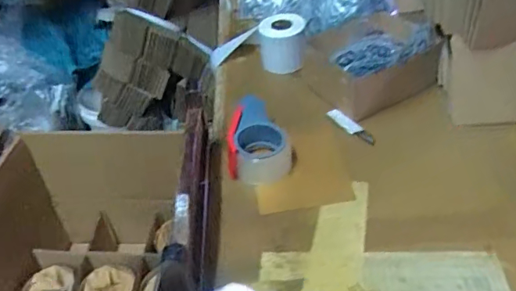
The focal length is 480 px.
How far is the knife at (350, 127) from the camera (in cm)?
81.1
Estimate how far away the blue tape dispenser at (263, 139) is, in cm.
77.0
